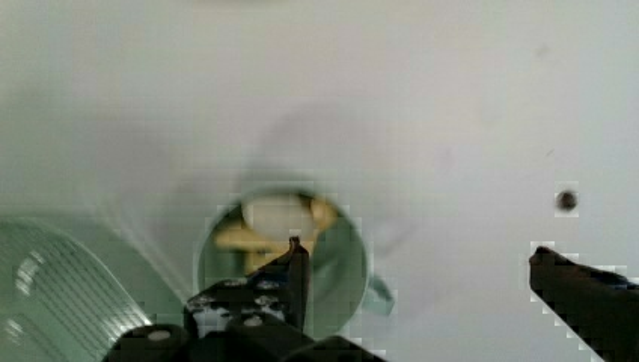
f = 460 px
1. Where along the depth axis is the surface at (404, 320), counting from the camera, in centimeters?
36.9 cm
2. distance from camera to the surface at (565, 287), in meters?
0.145 m
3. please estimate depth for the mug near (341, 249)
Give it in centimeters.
35.8 cm
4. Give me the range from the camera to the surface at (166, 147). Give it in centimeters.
37.4 cm
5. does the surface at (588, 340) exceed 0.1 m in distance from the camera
yes
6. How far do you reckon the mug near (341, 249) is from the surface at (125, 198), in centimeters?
17.7 cm
